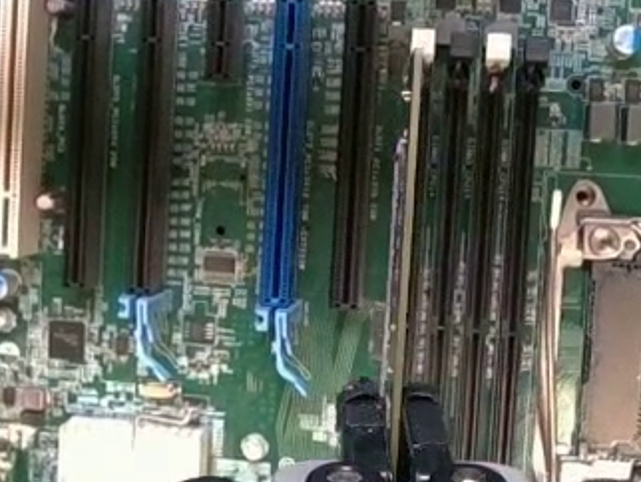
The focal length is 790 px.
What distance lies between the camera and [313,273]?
0.779 feet

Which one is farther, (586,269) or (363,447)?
(586,269)

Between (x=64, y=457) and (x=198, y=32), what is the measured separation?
13.4 centimetres

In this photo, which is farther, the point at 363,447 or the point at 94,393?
the point at 94,393

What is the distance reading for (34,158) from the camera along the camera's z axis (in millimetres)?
237

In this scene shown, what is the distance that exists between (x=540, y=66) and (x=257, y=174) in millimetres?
88

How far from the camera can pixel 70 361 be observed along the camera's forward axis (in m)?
0.248

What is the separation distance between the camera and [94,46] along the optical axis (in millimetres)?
228

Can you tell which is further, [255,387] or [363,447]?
[255,387]

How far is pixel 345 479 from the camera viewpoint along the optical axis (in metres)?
0.115

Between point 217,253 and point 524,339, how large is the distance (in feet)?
0.311

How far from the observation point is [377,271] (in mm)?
234

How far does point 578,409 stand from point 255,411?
0.096 m

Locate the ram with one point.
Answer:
(401, 226)

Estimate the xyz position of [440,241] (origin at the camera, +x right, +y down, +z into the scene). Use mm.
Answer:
(35, 0, 229)

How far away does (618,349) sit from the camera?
0.228m

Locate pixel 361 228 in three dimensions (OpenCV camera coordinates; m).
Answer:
(0.012, -0.004, 0.229)

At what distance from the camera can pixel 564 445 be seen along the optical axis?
0.758ft
